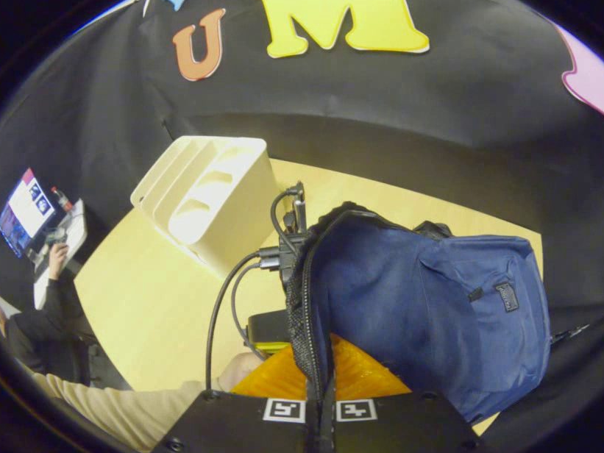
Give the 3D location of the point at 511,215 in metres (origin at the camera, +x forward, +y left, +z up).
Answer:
(0.366, -0.434, 0.044)

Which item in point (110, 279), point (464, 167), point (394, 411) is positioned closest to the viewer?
point (394, 411)

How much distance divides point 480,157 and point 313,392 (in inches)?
18.07

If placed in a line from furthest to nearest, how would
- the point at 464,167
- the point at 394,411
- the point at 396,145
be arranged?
the point at 396,145, the point at 464,167, the point at 394,411

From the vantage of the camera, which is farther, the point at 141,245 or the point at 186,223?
the point at 141,245

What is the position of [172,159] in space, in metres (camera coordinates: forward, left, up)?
(0.575, 0.353, 0.218)

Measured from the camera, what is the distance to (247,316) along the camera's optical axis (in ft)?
1.328

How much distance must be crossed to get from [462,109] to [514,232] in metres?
0.314

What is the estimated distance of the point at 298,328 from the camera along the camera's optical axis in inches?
4.05

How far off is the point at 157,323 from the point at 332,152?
0.623 meters

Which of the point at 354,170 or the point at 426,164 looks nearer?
the point at 426,164

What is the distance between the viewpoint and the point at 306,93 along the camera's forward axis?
466 millimetres

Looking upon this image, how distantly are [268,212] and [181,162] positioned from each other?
0.285m

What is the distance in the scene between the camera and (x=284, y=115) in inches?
21.85

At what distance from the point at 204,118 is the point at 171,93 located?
0.645ft

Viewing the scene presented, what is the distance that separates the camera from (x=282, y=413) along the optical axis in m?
0.055

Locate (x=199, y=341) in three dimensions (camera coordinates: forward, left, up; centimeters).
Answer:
(39.2, 20.6, -24.7)

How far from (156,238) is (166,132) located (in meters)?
0.488

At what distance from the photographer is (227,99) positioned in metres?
0.617

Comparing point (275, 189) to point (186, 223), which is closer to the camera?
point (186, 223)

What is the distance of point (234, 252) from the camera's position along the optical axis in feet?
1.459

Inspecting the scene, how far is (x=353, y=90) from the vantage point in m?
0.397

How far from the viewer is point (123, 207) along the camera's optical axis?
3.376 feet
